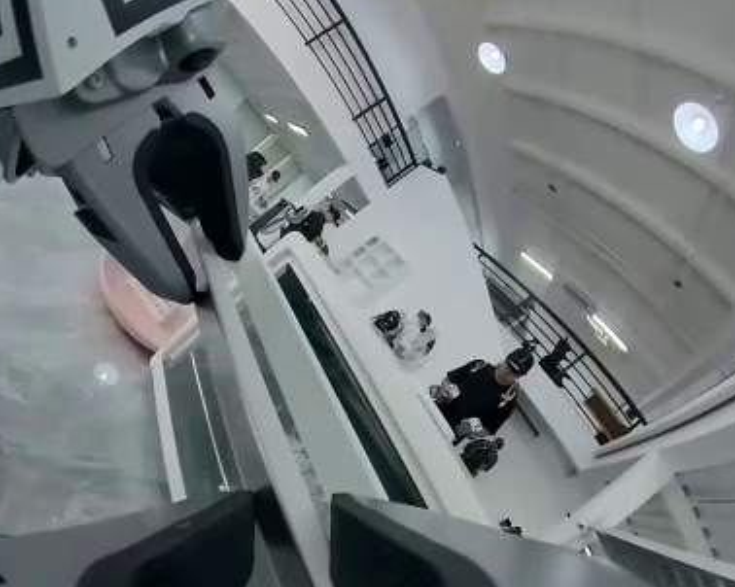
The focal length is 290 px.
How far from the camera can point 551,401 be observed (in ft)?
14.605

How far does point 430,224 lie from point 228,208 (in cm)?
519.9

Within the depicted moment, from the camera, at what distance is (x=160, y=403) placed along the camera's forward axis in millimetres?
264

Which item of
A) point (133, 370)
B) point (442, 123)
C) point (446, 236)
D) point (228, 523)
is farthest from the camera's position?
point (442, 123)

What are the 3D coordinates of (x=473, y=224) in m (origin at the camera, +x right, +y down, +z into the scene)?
(2.494, -1.634, 7.060)

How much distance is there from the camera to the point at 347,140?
520.8 cm

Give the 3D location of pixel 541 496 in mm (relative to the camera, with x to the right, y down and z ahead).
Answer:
(3219, 3274, 4198)

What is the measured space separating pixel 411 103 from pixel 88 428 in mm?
6510

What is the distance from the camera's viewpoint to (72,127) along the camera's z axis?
0.236 feet

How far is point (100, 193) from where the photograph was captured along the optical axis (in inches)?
3.45

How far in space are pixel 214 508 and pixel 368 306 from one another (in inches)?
177.43

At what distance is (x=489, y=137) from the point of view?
5.912 metres

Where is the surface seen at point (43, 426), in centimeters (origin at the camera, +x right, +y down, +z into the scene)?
(-27.4, 10.5, 13.7)

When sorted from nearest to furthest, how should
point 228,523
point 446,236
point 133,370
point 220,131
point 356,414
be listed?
1. point 228,523
2. point 220,131
3. point 356,414
4. point 133,370
5. point 446,236

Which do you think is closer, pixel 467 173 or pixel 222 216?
pixel 222 216

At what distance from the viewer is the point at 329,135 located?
16.470 ft

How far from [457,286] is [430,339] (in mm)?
957

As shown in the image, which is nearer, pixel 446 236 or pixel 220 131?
pixel 220 131

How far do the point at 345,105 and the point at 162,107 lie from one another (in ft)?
18.646

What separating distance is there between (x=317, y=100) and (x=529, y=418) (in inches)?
254.21

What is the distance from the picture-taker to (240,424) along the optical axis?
0.369 ft

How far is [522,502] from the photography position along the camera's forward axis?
4.260 metres

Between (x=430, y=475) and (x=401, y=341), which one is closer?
(x=430, y=475)
